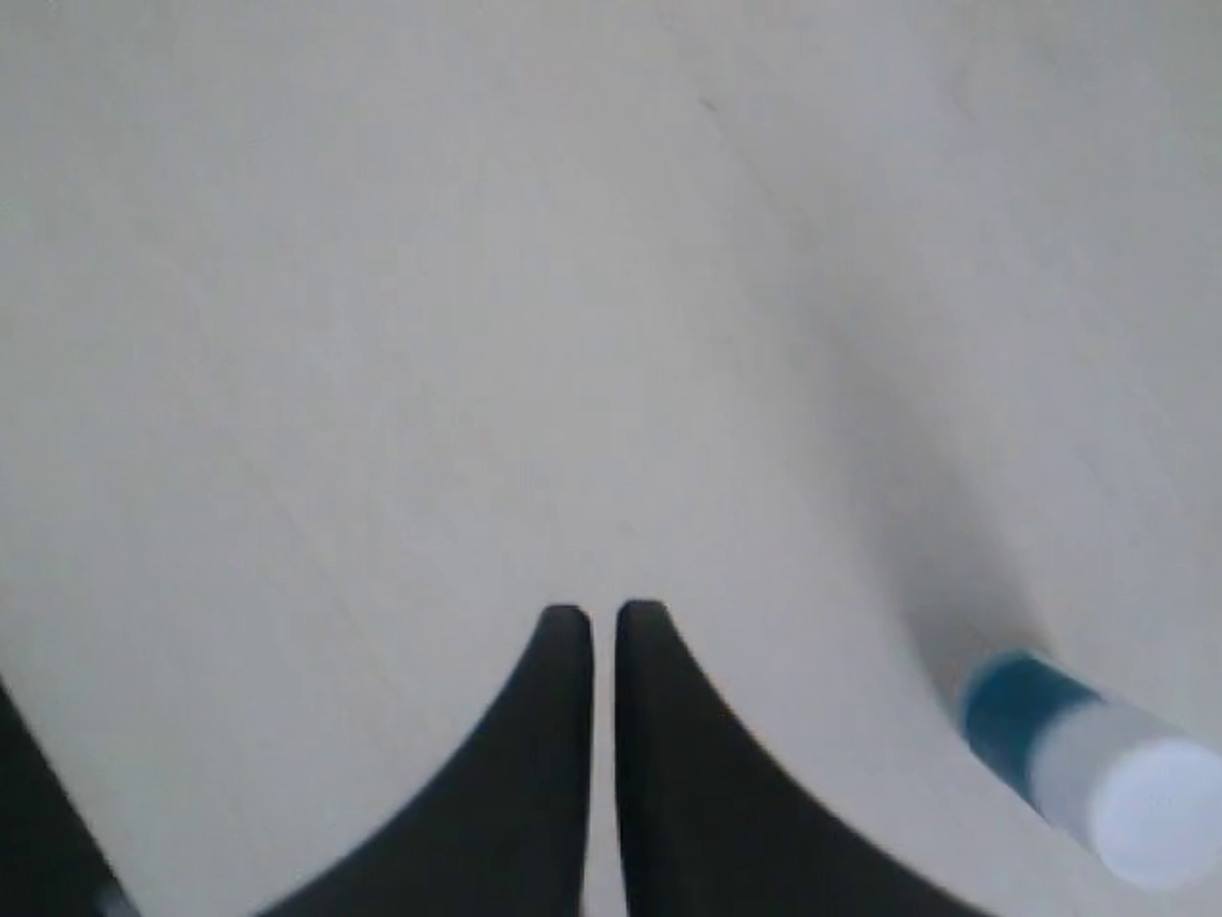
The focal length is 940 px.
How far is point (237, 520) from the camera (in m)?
0.266
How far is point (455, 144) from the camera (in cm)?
26.6
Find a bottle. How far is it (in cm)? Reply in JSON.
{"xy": [1079, 755], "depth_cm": 22.7}
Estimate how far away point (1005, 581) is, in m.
0.280
